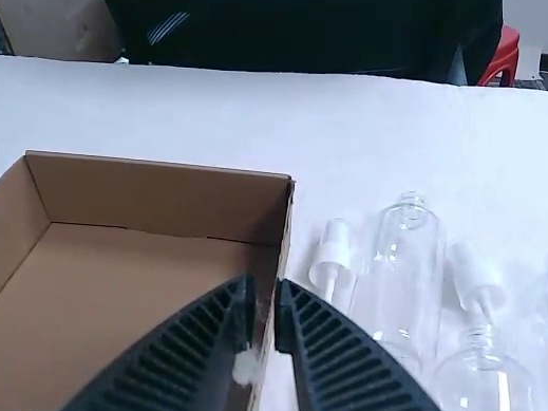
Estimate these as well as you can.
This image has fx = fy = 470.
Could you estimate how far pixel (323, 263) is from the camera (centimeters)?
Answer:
Its depth is about 25.9 cm.
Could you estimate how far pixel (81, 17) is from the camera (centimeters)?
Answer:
Its depth is about 141.2 cm.
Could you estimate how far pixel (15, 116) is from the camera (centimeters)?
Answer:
Its depth is about 41.0 cm.
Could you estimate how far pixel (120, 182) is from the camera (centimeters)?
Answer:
Its depth is about 27.4 cm.
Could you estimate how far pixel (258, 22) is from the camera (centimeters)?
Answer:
Its depth is about 57.8 cm.
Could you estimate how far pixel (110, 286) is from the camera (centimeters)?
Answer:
Its depth is about 26.6 cm.
